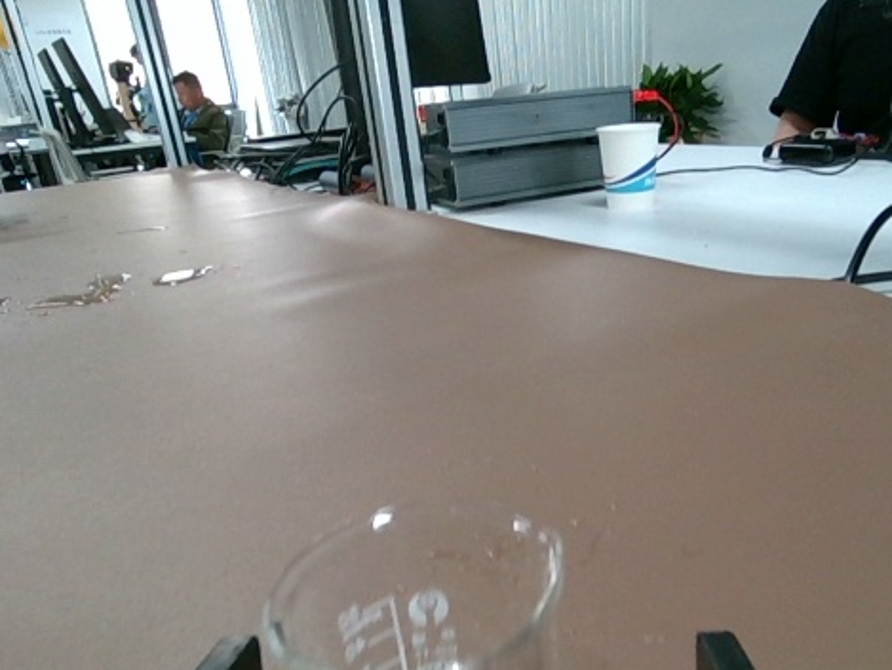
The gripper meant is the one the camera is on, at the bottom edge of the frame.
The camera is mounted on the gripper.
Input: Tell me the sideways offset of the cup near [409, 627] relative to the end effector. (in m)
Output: 0.022 metres to the left
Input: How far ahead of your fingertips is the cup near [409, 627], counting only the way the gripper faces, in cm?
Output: 3.4 centimetres
